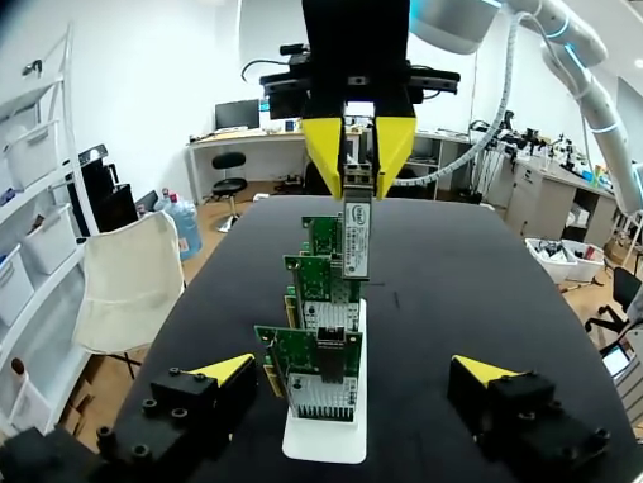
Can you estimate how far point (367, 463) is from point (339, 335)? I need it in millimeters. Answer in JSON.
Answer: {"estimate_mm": 163}
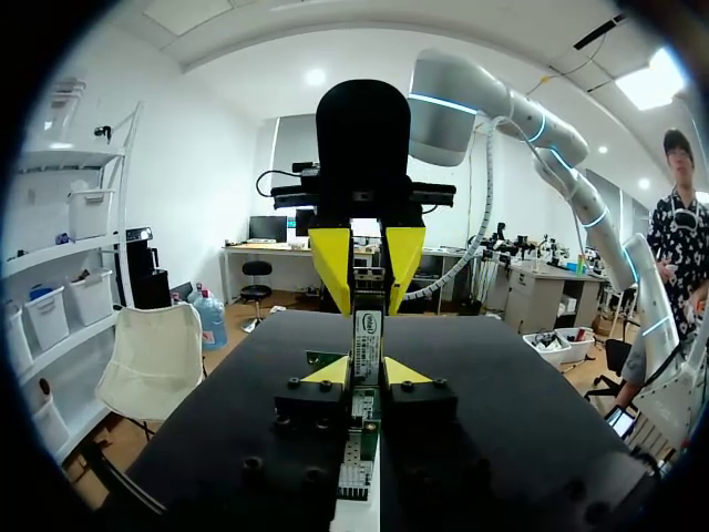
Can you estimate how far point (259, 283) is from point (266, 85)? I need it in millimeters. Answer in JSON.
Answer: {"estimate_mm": 2523}
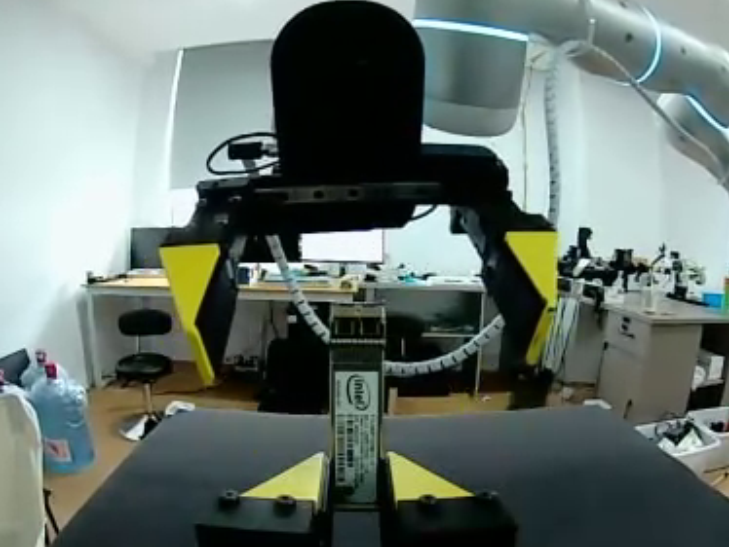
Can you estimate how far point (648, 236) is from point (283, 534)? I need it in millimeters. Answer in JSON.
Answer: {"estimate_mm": 3588}
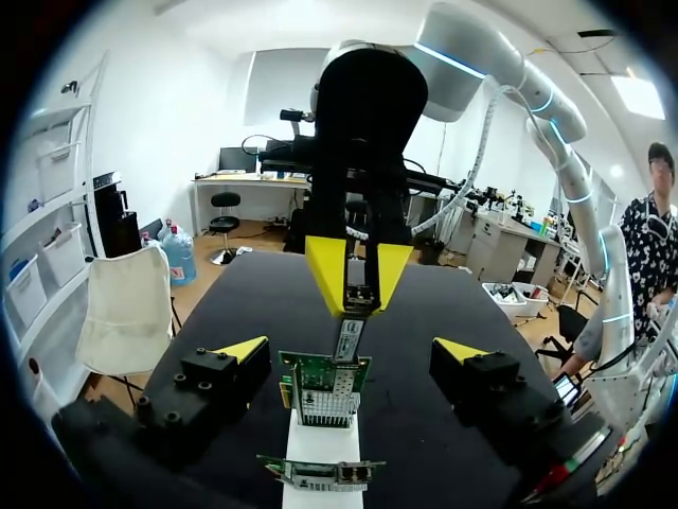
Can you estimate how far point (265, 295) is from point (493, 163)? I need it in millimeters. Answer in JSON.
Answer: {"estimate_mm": 3312}
